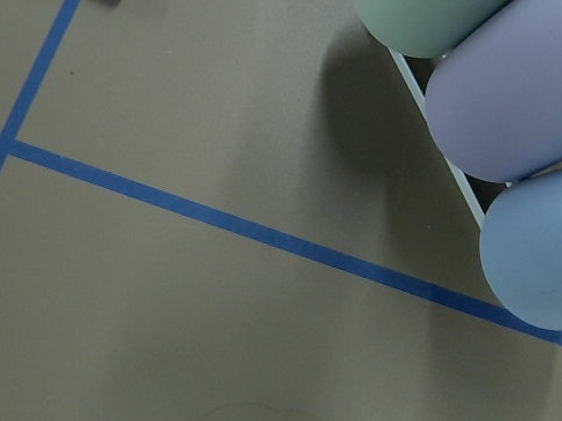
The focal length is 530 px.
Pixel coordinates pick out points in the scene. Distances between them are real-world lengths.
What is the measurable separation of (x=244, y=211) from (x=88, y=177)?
98 millimetres

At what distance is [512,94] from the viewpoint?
204mm

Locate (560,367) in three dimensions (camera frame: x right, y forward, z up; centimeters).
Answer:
(16.6, 31.0, -9.3)

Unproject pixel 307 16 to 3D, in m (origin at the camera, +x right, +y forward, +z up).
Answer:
(0.017, 0.342, 0.127)

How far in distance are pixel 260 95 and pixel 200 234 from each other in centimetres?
9.5

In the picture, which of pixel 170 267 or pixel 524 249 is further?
pixel 170 267

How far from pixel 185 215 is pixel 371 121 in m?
0.129

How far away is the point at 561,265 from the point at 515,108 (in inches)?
2.56

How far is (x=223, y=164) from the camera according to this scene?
0.333 metres

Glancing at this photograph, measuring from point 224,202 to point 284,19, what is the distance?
0.126m

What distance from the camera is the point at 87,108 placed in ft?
1.117

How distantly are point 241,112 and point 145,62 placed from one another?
7.0 centimetres

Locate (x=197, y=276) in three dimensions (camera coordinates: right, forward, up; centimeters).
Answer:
(-4.9, 32.6, -3.9)

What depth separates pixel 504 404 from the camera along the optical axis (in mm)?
309

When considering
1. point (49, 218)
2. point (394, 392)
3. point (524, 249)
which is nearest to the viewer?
point (524, 249)

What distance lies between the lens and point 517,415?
1.012 feet

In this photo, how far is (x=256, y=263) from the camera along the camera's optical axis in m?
0.325

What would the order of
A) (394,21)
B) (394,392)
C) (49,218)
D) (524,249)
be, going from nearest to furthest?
(524,249), (394,21), (394,392), (49,218)

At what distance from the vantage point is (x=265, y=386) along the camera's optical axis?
1.039 ft

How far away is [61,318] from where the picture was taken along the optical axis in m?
0.326

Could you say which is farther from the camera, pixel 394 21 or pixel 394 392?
pixel 394 392

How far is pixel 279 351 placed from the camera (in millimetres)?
319

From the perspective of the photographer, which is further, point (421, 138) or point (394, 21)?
point (421, 138)
